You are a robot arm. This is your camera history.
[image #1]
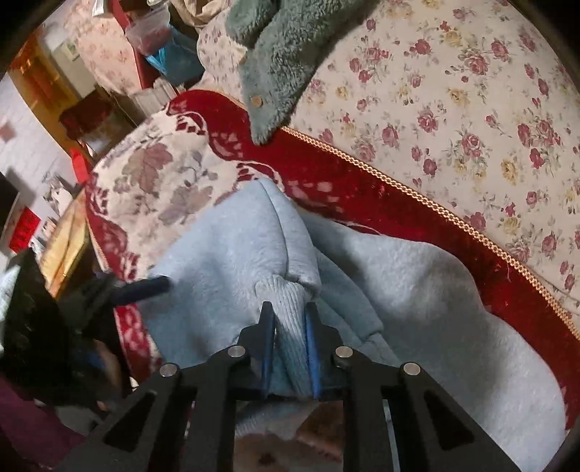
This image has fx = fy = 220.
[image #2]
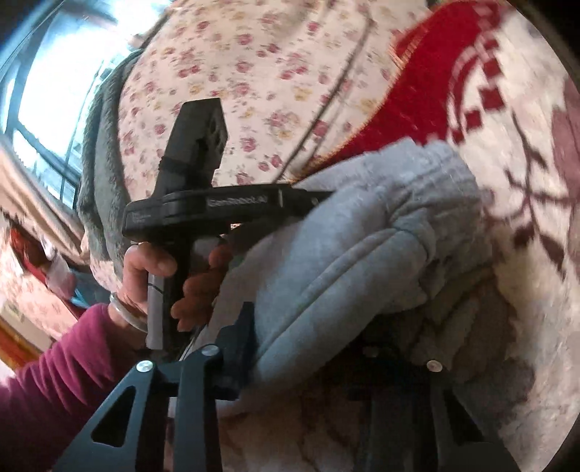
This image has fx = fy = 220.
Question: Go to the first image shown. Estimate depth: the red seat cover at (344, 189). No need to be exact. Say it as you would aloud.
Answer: Thirty-two centimetres.

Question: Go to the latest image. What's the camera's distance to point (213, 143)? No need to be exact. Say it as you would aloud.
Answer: Seventeen centimetres.

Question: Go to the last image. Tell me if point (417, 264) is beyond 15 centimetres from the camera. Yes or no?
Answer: No.

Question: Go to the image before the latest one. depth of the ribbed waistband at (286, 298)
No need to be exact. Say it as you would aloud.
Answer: Twelve centimetres.

